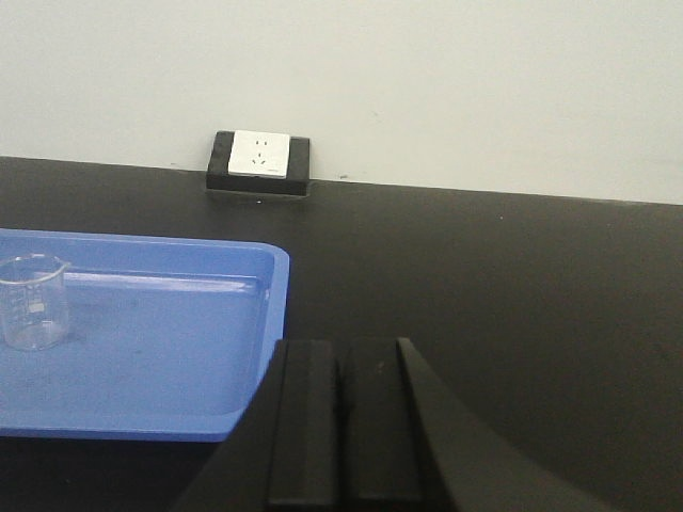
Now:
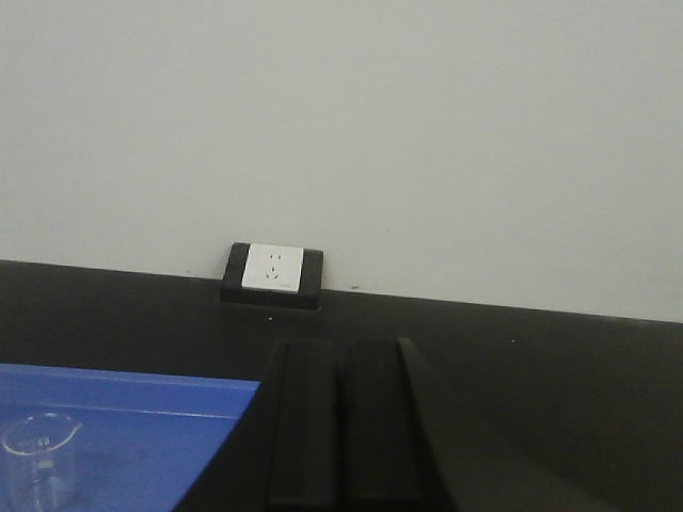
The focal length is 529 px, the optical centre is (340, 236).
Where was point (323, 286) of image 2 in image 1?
[311, 173]
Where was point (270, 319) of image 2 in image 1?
[259, 202]
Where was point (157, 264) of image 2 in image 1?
[140, 155]
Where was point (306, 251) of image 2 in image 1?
[293, 138]
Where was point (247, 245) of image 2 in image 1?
[231, 133]
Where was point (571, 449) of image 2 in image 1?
[556, 300]
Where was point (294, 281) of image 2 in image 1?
[281, 166]
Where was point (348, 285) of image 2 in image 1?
[337, 173]
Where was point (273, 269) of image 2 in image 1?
[260, 155]
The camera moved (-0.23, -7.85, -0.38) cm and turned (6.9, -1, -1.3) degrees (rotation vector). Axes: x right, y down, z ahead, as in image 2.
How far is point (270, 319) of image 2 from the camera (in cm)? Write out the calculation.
Same point in image 1: (259, 202)
Lens distortion: small
Without the rotation = (259, 202) rotated by (-6.9, 1, 1.3) degrees = (269, 264)
Disparity in y = 264 - 319 = -55 px
Pixels from centre = 264 - 236 = 28 px
Depth = (focal length · move down - pixels from centre · move ahead) / disparity = (529 · (-7.85) - 28 · (-0.38)) / (-55) = (-4152.65 - (-10.64)) / (-55) = -4142.01 / (-55) = 75.3 cm
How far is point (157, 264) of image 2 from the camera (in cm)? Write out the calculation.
Same point in image 1: (140, 155)
Lens distortion: small
Without the rotation = (140, 155) rotated by (-6.9, 1, 1.3) degrees = (154, 215)
Disparity in y = 215 - 264 = -49 px
Pixels from centre = 215 - 236 = -21 px
Depth = (focal length · move down - pixels from centre · move ahead) / disparity = (529 · (-7.85) - (-21) · (-0.38)) / (-49) = (-4152.65 - 7.98) / (-49) = -4160.63 / (-49) = 84.9 cm
